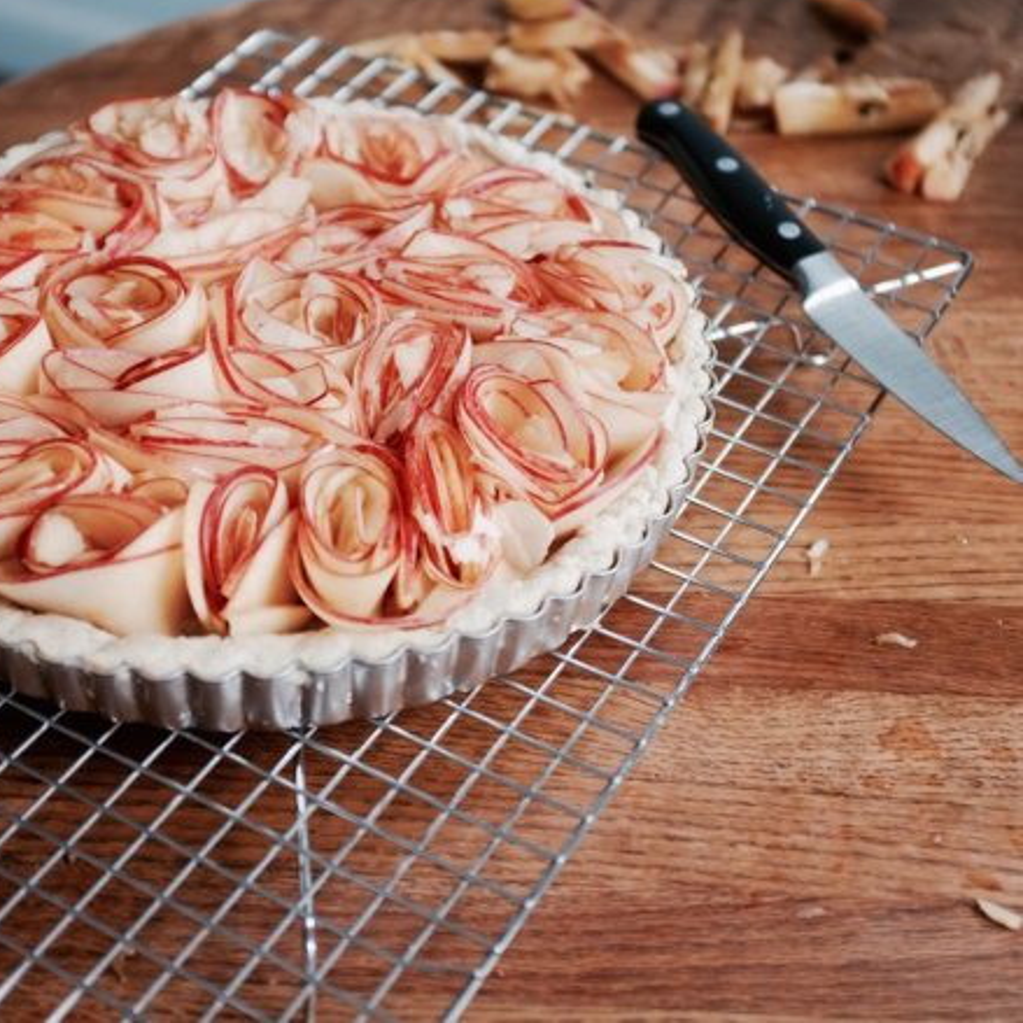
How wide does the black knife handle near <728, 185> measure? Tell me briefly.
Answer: The black knife handle near <728, 185> is approximately 1.9 cm in width.
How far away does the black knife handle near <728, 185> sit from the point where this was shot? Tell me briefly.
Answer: Along the camera's viewing axis, the black knife handle near <728, 185> is 89.3 cm out.
